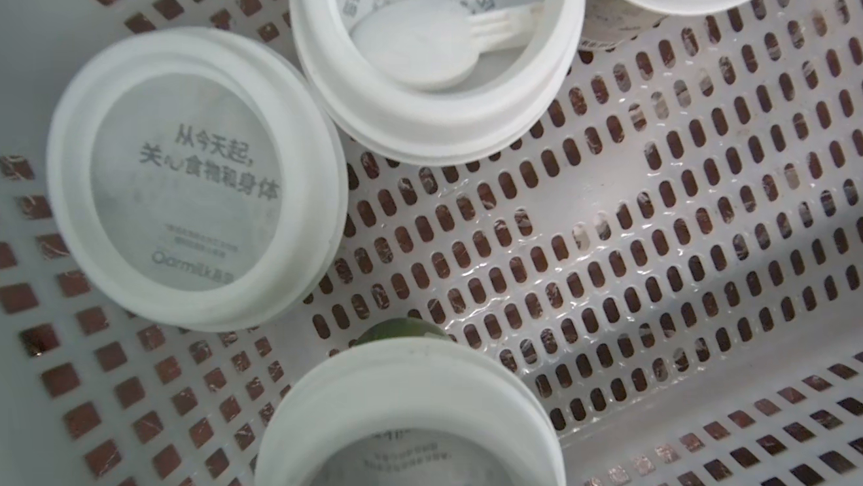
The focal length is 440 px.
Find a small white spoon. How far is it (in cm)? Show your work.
Location: (420, 38)
Opposite edges: (353, 39), (509, 48)
Size in pixels = √((509 − 353)² + (48 − 39)²) = 156 px
True size ≈ 3.6 cm
Distance from the camera = focal length × true size ÷ size in pixels = 440 × 3.6 ÷ 156 = 10.2 cm
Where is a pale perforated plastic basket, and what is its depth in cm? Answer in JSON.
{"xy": [743, 253], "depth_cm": 18.6}
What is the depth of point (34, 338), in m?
0.103
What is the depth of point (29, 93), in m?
0.118
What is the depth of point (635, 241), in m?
0.184
